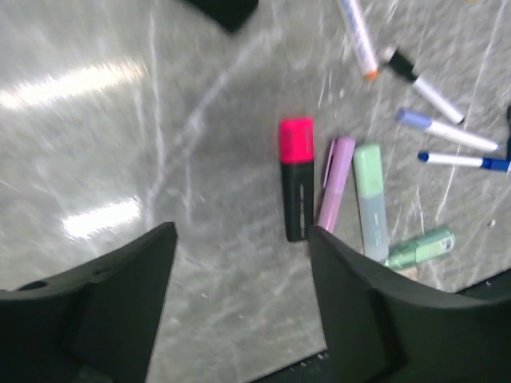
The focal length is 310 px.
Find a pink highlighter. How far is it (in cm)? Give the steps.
Pixel: (343, 147)
Endpoints: (324, 181), (344, 185)
Apparent size = sqrt((344 - 324)^2 + (185 - 181)^2) = 20 px
Real size ≈ 1.6 cm
Distance from the camera = focal length * real size / apparent size = 310 * 1.6 / 20 = 24.8 cm
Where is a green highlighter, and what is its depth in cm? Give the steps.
Pixel: (437, 242)
Endpoints: (415, 240), (424, 261)
Apparent size = sqrt((424 - 415)^2 + (261 - 240)^2) = 23 px
Real size ≈ 2.3 cm
Distance from the camera = focal length * real size / apparent size = 310 * 2.3 / 23 = 31.0 cm
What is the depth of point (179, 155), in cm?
23.6
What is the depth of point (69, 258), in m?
0.24
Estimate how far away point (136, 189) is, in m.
0.23
